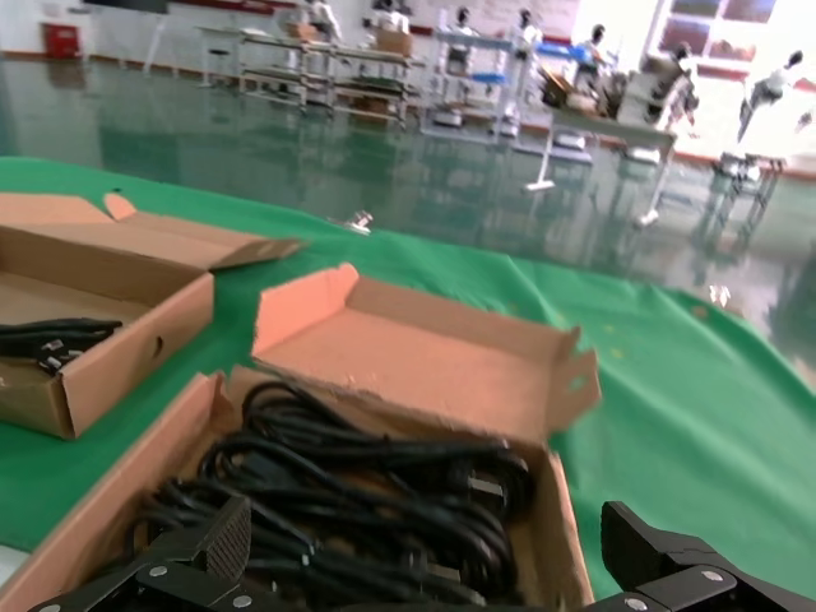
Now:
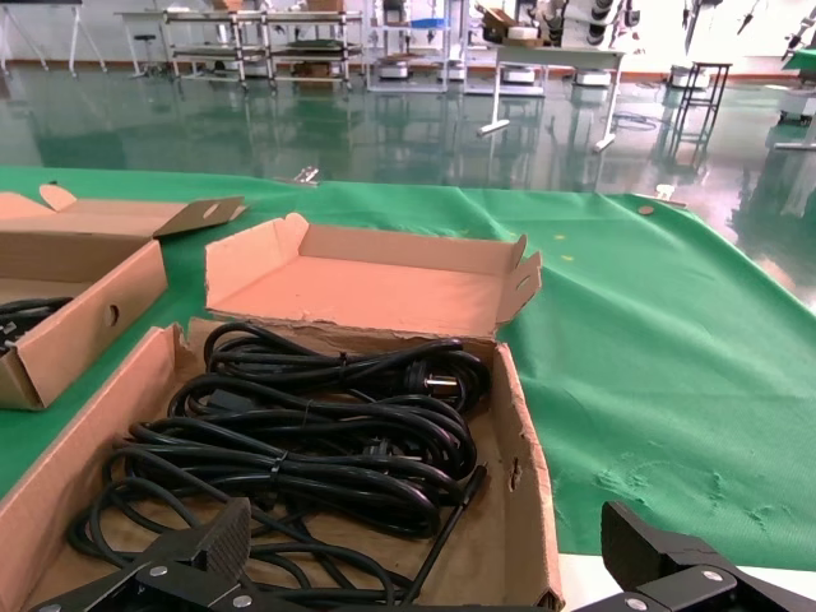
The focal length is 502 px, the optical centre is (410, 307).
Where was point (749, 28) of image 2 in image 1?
[807, 129]
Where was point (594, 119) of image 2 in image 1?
[638, 192]
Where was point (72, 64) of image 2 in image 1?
[147, 67]
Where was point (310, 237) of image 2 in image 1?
[358, 290]
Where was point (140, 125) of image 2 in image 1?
[199, 132]
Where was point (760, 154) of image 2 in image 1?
[803, 255]
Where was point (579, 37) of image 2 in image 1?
[636, 114]
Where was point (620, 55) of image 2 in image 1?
[674, 137]
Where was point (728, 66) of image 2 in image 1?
[780, 163]
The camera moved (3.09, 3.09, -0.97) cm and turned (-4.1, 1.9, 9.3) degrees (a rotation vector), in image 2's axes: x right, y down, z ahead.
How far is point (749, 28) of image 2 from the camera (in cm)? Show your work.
In image 1: (807, 129)
Lens distortion: small
Without the rotation = (807, 129) rotated by (4.1, -1.9, -9.3) degrees = (756, 31)
Disparity in x = 756 - 749 = 7 px, too small to triangulate
Depth ~ 363.9 cm
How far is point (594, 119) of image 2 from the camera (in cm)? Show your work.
In image 1: (638, 192)
Lens distortion: small
Without the rotation = (638, 192) rotated by (4.1, -1.9, -9.3) degrees = (598, 121)
Disparity in x = 598 - 594 = 4 px, too small to triangulate
Depth ~ 358.5 cm
